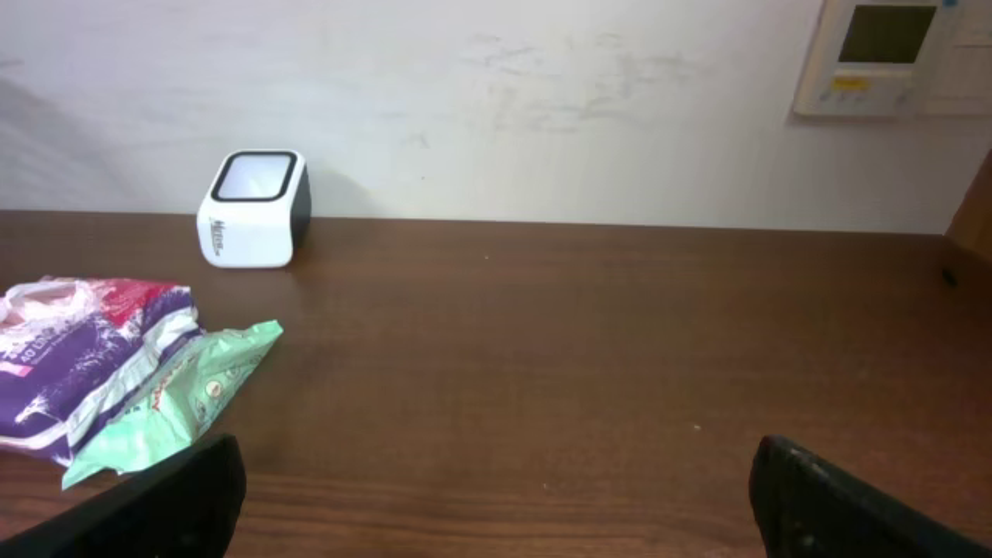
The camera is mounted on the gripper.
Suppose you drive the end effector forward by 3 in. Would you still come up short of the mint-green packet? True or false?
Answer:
true
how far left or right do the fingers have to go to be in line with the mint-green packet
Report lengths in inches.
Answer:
left by 7.3 in
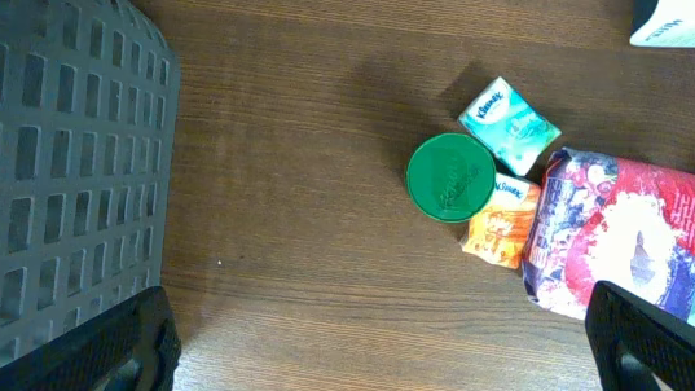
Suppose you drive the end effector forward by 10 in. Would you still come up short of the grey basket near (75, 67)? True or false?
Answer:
false
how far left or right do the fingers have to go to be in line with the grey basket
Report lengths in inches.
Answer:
left by 7.3 in
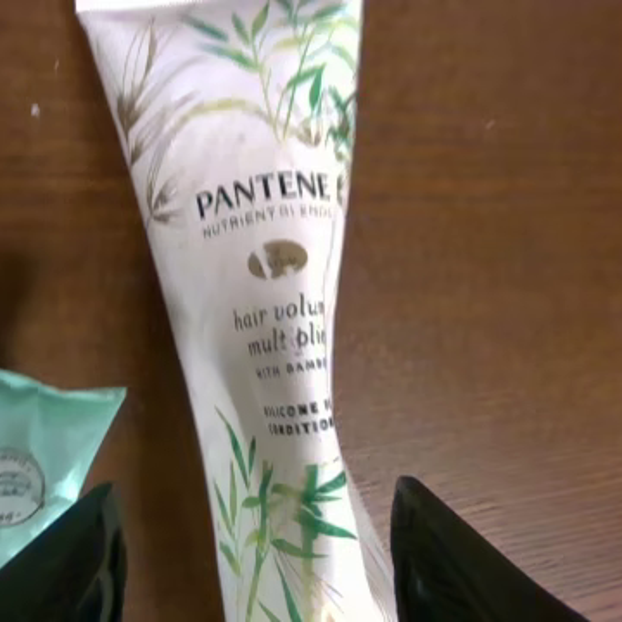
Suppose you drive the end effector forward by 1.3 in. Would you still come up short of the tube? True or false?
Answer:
true
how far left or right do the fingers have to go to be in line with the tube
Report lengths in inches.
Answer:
left by 0.3 in
